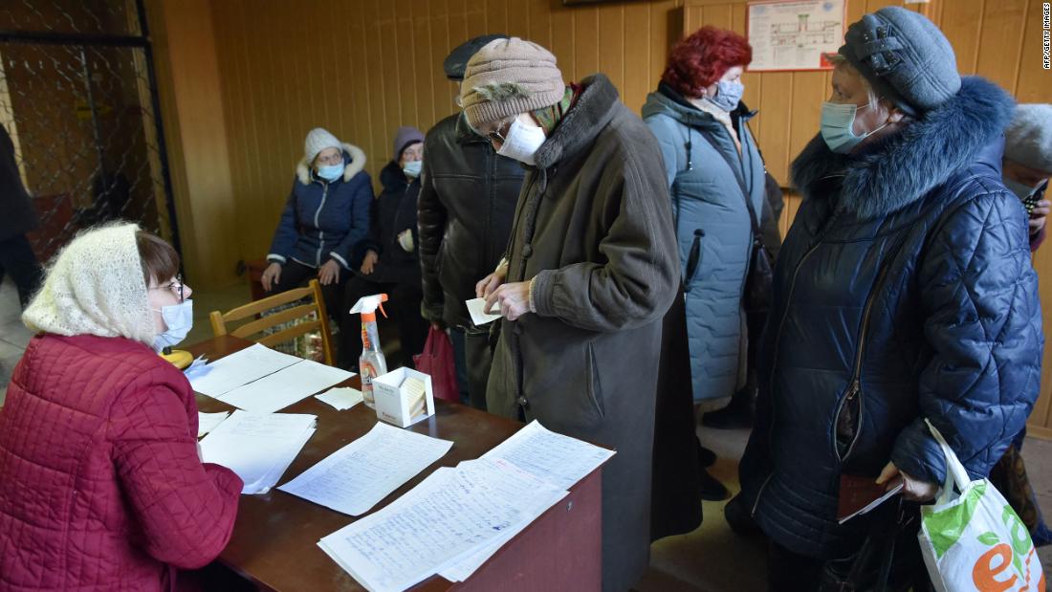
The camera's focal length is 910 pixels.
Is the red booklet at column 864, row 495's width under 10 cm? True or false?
true
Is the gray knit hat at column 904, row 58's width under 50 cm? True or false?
true
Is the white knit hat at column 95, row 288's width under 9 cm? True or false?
false
